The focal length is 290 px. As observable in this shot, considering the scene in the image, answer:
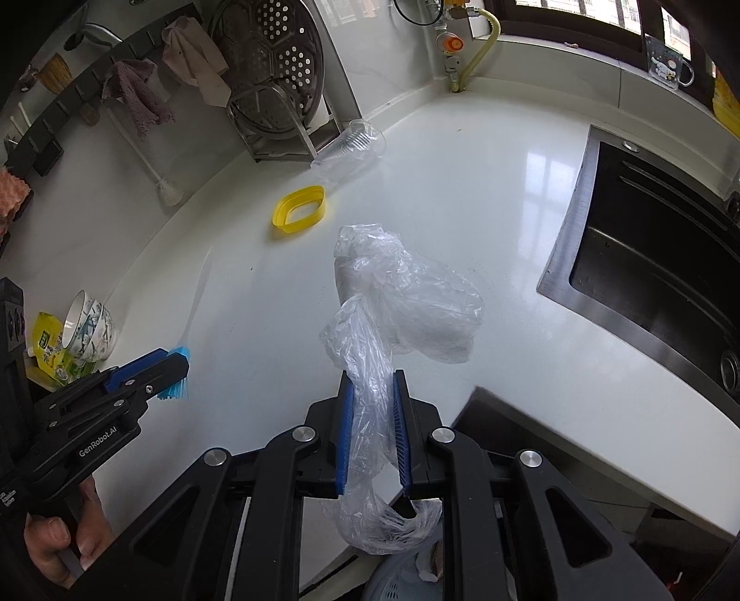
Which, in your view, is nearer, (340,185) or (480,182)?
(480,182)

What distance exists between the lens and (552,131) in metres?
0.320

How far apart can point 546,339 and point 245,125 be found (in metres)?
0.598

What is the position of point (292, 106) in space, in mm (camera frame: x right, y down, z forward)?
(-118, -313, 330)

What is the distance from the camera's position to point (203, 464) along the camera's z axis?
0.060 metres

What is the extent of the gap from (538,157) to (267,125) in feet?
1.472

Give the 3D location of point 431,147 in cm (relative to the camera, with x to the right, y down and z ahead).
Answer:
(8.7, -24.5, 35.7)

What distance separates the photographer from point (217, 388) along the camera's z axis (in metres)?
0.246

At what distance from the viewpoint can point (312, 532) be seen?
15.9 cm

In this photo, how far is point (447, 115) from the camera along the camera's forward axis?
408 millimetres

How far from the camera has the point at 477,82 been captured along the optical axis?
0.437 meters

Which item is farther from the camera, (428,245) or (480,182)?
(480,182)

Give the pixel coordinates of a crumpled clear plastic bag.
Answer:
(403, 310)

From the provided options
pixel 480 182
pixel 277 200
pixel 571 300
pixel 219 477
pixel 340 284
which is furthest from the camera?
pixel 277 200

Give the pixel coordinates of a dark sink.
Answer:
(657,264)

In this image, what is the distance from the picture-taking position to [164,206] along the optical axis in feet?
1.382

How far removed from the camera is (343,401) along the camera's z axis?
95mm

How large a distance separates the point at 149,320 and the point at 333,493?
44.8 cm

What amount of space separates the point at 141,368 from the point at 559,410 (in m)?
0.294
